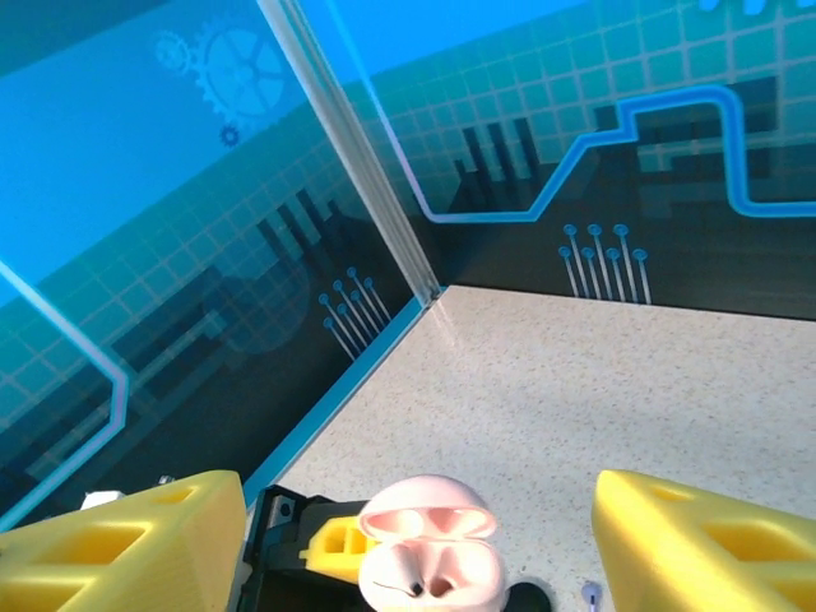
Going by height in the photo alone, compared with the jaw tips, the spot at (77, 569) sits lower.
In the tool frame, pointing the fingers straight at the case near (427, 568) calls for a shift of 0.004 m right and 0.078 m down.
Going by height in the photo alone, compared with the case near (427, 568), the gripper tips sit higher.
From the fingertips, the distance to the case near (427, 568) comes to 0.089 m.
